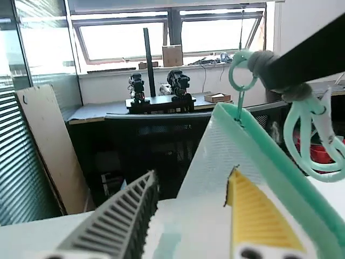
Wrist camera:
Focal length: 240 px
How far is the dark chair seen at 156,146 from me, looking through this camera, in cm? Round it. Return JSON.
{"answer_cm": 63}
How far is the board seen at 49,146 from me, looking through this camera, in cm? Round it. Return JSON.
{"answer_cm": 101}
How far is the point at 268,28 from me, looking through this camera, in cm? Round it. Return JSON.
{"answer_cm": 208}
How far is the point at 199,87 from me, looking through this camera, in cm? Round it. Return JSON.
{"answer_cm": 204}
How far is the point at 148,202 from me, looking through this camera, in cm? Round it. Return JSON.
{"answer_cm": 11}
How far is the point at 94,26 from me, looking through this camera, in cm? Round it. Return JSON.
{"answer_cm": 184}
